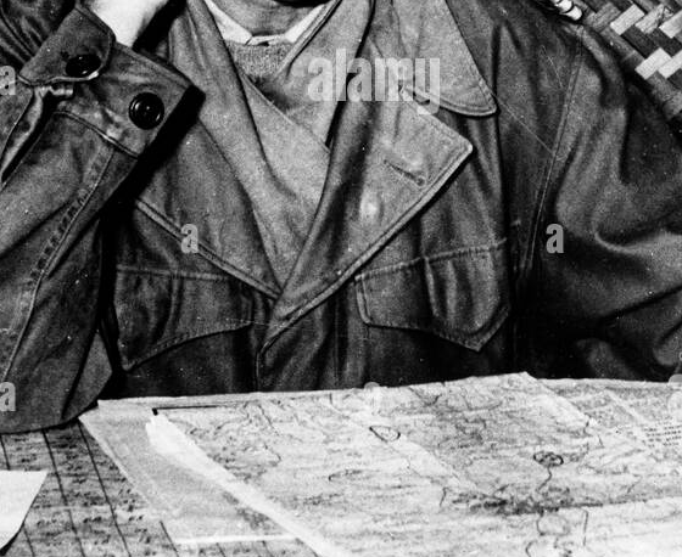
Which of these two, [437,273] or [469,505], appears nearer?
[469,505]

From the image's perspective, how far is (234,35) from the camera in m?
2.24

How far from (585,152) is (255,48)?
1.43ft

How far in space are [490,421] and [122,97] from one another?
53cm

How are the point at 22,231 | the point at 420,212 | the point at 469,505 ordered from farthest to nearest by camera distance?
the point at 420,212 > the point at 22,231 > the point at 469,505

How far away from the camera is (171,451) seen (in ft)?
5.71

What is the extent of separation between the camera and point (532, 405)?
72.9 inches

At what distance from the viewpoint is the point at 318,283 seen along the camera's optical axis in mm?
2182

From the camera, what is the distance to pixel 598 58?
7.61 feet

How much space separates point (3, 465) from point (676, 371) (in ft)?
2.69

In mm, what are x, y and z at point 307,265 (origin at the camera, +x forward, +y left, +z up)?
(2161, 40, 16)

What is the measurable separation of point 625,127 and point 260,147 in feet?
1.55

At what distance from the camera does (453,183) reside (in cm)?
226

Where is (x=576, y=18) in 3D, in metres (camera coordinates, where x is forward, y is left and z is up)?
(2.33, -0.31, 0.34)

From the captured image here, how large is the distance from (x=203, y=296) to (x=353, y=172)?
0.78 feet

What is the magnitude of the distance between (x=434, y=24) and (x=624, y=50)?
0.42 metres

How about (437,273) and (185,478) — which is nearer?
(185,478)

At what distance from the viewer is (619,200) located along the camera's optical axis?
7.31ft

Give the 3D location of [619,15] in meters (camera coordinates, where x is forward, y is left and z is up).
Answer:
(2.55, -0.40, 0.38)

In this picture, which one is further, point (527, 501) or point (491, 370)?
point (491, 370)

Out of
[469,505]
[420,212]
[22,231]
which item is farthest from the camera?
[420,212]

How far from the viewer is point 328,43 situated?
2.22 meters

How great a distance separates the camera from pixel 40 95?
1.91 metres
